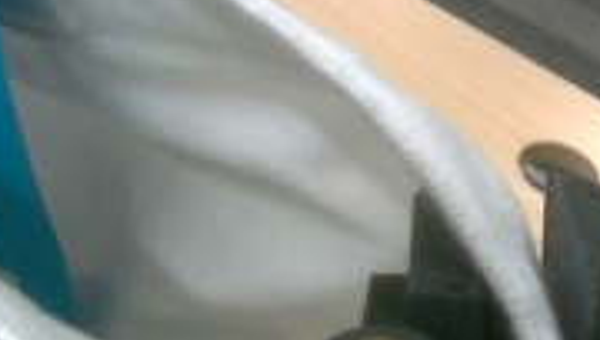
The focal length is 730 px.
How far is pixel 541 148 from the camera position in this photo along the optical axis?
16.60 inches

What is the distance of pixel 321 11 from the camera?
49.5 cm

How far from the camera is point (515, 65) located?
0.48 metres

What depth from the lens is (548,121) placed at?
44.1 centimetres

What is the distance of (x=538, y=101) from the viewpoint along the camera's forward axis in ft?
1.49

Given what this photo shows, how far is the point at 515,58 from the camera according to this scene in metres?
0.48

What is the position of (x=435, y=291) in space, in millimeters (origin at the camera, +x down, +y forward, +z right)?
(13, 76, 14)

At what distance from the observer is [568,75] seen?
1650mm

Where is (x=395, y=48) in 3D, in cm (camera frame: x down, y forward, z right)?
(-8.0, 47.7, 6.3)

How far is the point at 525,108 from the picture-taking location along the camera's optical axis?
448 millimetres

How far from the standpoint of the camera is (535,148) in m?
0.42
